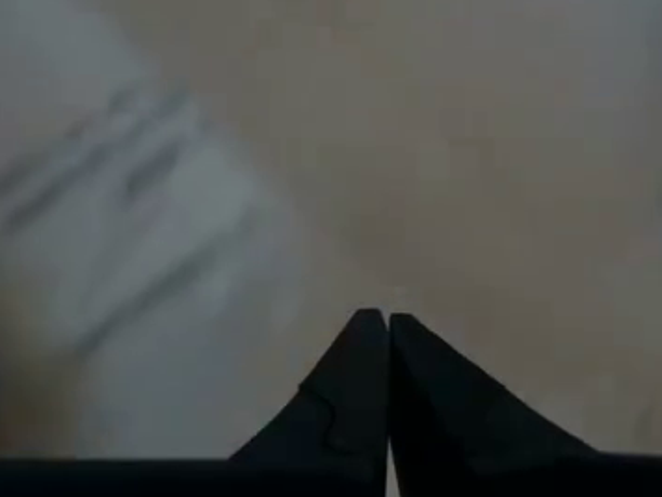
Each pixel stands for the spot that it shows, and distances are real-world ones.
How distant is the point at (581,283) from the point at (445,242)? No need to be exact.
40 millimetres

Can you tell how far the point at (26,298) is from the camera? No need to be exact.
165 millimetres

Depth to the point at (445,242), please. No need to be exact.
170 millimetres

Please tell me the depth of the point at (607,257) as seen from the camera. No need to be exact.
172 millimetres

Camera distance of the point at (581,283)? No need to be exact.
172 millimetres

